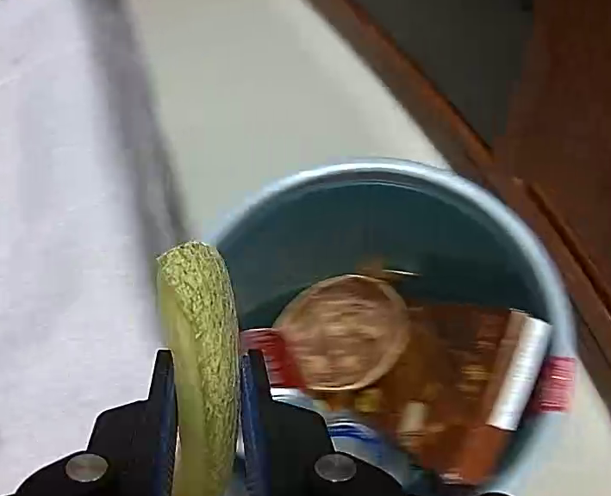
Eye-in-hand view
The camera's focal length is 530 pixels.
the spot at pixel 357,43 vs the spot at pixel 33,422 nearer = spot at pixel 33,422
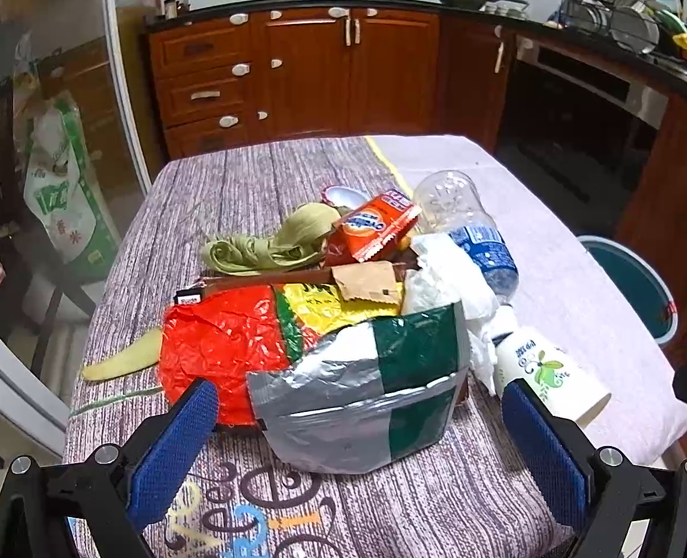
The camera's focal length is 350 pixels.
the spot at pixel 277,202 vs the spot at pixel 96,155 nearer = spot at pixel 277,202
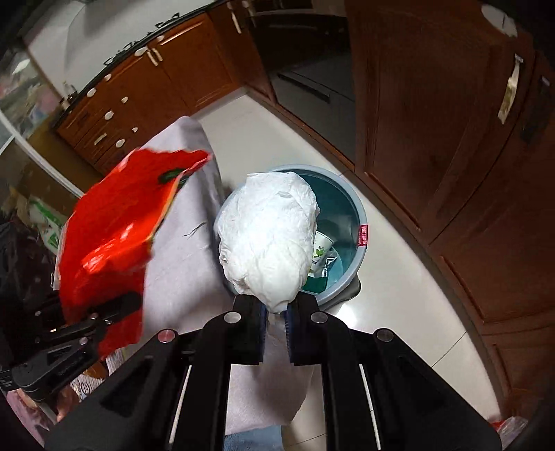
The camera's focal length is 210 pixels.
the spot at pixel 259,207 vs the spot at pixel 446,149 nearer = spot at pixel 259,207
